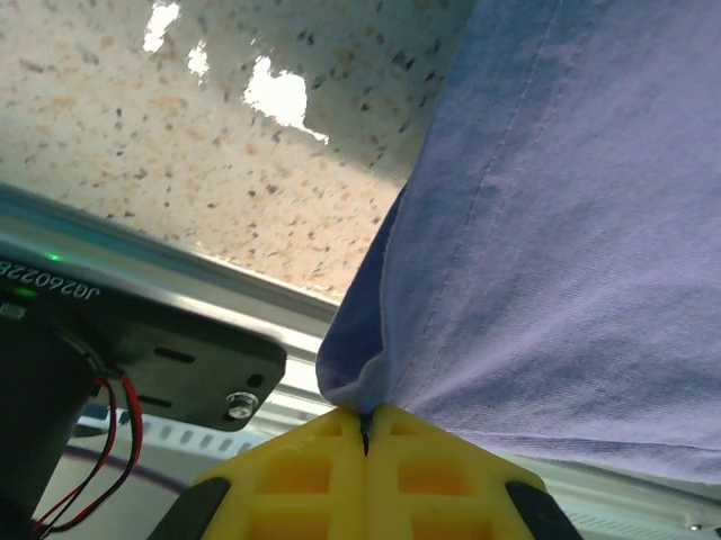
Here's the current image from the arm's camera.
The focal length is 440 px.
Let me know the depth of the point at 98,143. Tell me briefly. Maybe 12.3 centimetres.
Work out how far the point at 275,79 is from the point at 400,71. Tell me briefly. Just about 3.2 centimetres.
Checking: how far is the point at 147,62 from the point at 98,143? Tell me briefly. 3.0 centimetres or so.
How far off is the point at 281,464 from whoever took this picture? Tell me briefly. Roughly 6.9 centimetres from the viewpoint.
